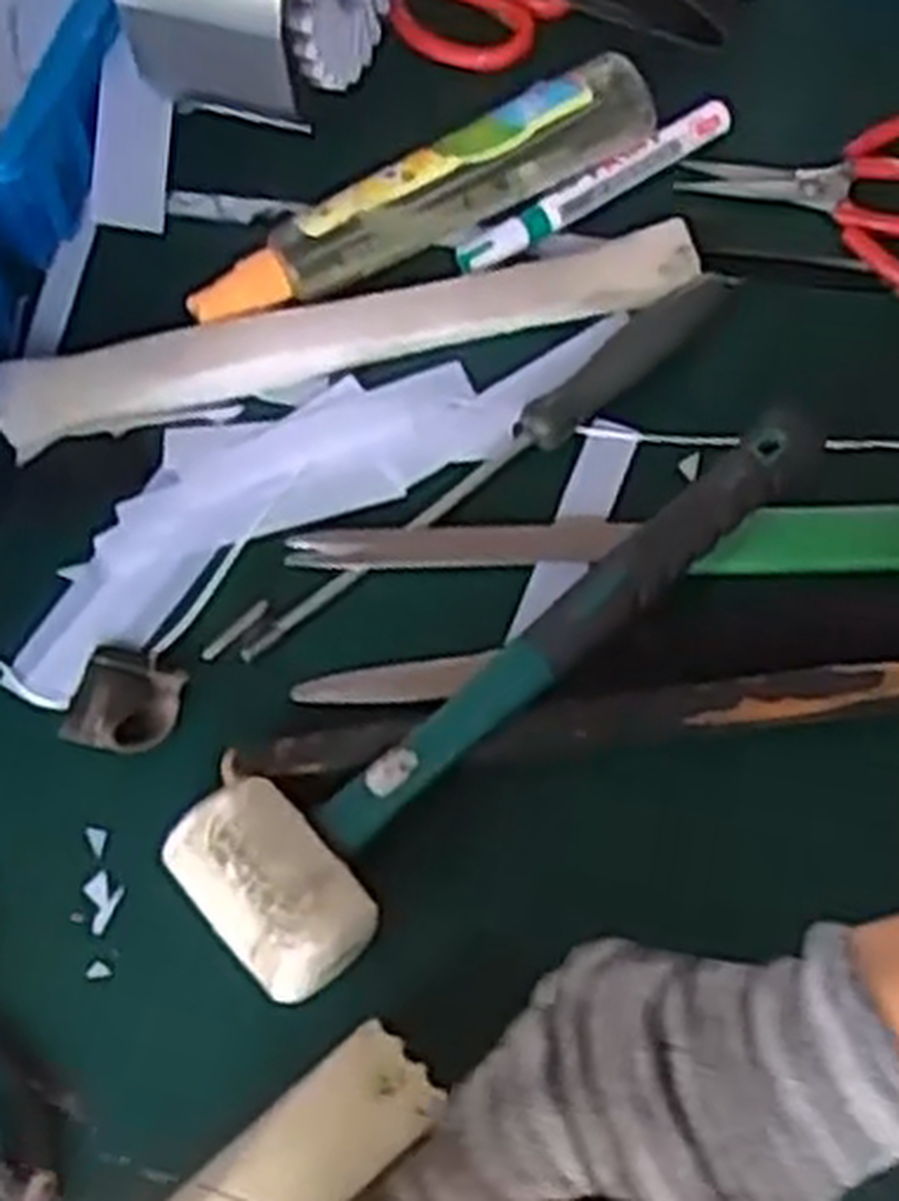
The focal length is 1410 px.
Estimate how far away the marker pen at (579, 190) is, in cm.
62.4
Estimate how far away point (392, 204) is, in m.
0.59
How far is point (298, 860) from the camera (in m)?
0.51
